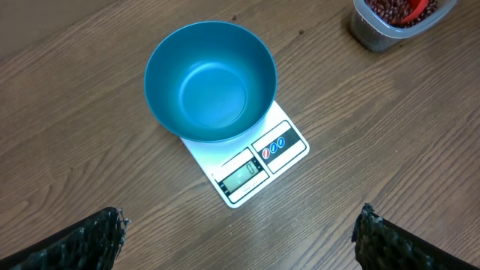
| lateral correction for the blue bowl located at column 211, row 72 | left |
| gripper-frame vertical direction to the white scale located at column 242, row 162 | down |
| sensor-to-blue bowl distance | 14.7 inches |
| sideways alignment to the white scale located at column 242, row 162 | 0.1 inches to the right |
